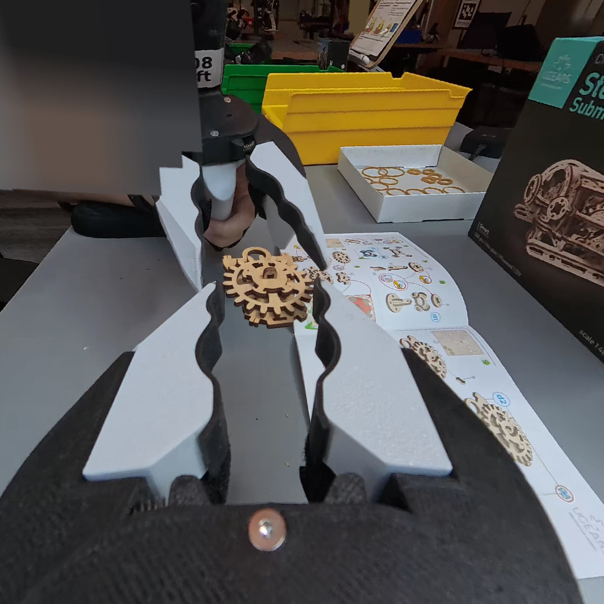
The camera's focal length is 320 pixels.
Quick one: depth of point (102,522), in millimeters?
50
does the camera sit more than 120 millimeters from point (568,538)
Write 1 for yes and 0 for no.
1
Depth check: is point (508,350) in front of point (278,108) from the camera's point of view? Write 1 for yes and 0 for no.
1
From the camera, how far is point (236,261), in millimeters?
160
